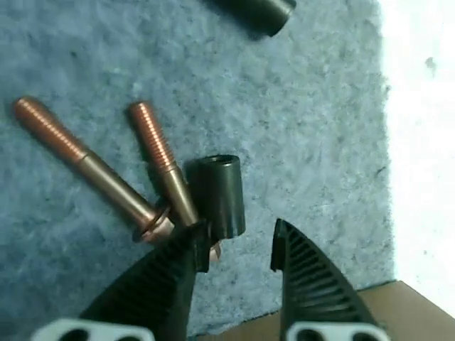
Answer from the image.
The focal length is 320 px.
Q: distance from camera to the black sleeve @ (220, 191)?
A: 5.2 inches
